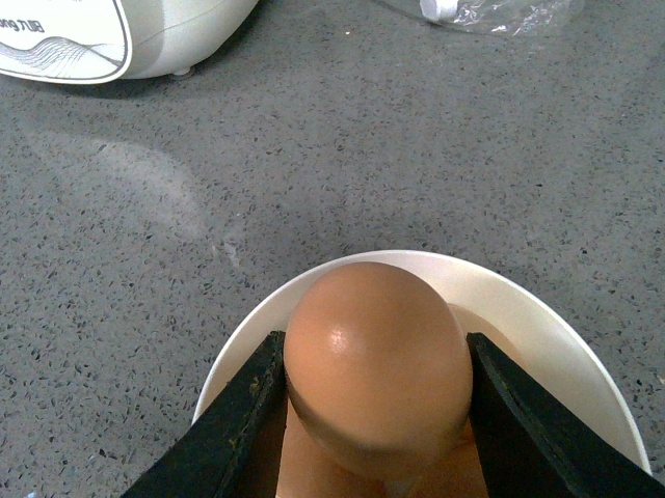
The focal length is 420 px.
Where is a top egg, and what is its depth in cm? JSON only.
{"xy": [377, 358], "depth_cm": 7.8}
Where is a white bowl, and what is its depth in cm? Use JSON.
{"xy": [555, 355], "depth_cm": 12.4}
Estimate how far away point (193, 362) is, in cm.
17.0
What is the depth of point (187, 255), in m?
0.200
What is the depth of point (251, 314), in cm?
12.7
